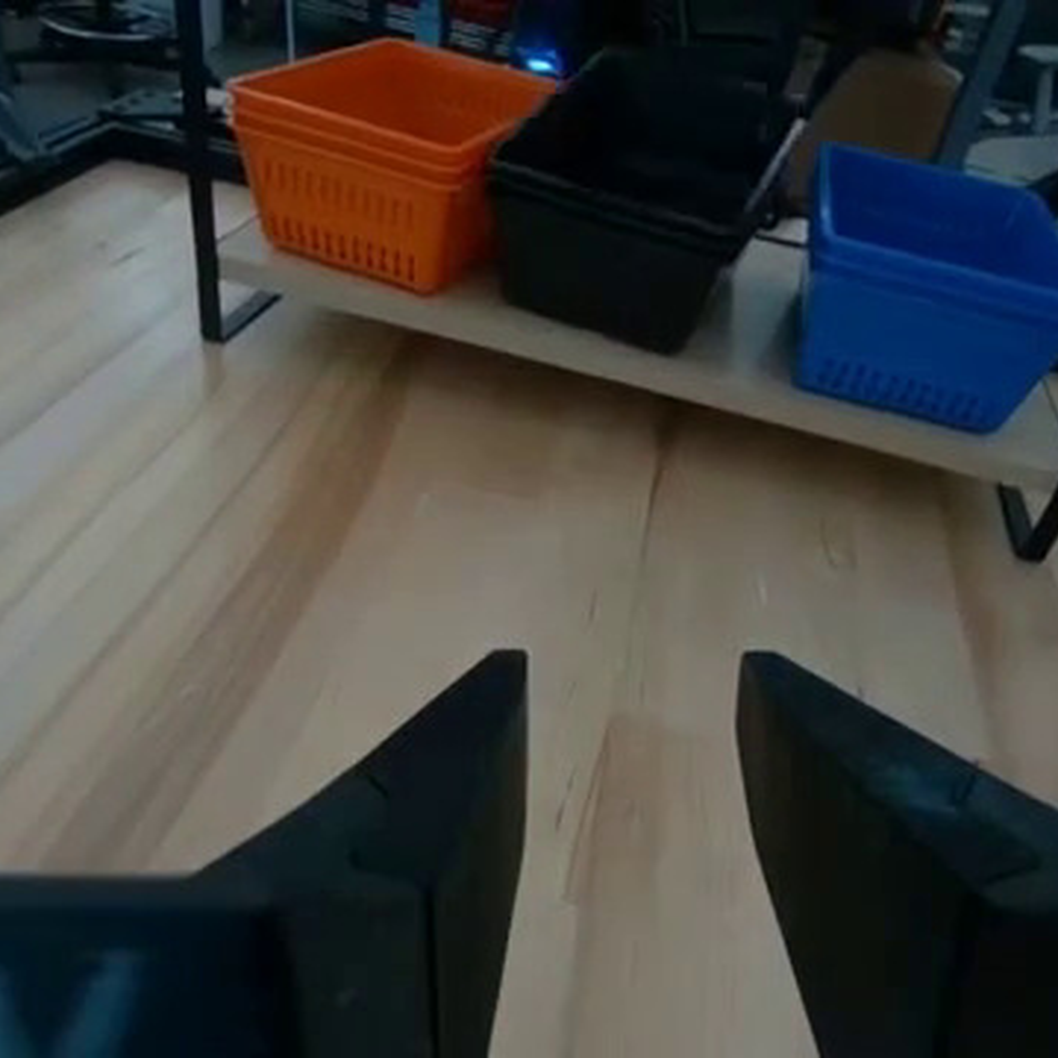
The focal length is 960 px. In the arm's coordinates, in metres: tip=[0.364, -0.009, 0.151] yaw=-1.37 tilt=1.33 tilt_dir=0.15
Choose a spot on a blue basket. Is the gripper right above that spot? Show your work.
Blue basket: pixel (950, 289)
Spot straight below the gripper: below the picture
Error right in the picture ≈ 0.151 m
Error up in the picture ≈ 0.286 m
Picture right, in the arm's axes = (cos(yaw), sin(yaw)) = (cos(-1.37), sin(-1.37)) = (0.199, -0.980)
Picture up, in the arm's axes = (-sin(yaw), cos(yaw)) = (0.980, 0.199)
Move = error right × picture right + error up × picture up = 0.151 × (0.199, -0.980) + 0.286 × (0.980, 0.199) = (0.310, -0.091) m
Target = tip + move = (0.364, -0.009) + (0.310, -0.091) = (0.674, -0.100) m
Length of the move = √(0.310² + (-0.091)²) = 0.323 m
Lined up (within 0.02 m)? 0.323 ≥ 0.02, so no
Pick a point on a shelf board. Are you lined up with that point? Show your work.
Shelf board: pixel (727, 371)
Spot straight below the gripper: below the picture
Error right in the picture ≈ 0.081 m
Error up in the picture ≈ 0.318 m
Picture right, in the arm's axes = (cos(yaw), sin(yaw)) = (cos(-1.37), sin(-1.37)) = (0.199, -0.980)
Picture up, in the arm's axes = (-sin(yaw), cos(yaw)) = (0.980, 0.199)
Move = error right × picture right + error up × picture up = 0.081 × (0.199, -0.980) + 0.318 × (0.980, 0.199) = (0.328, -0.016) m
Target = tip + move = (0.364, -0.009) + (0.328, -0.016) = (0.692, -0.025) m
Length of the move = √(0.328² + (-0.016)²) = 0.328 m
Lined up (within 0.02 m)? 0.328 ≥ 0.02, so no
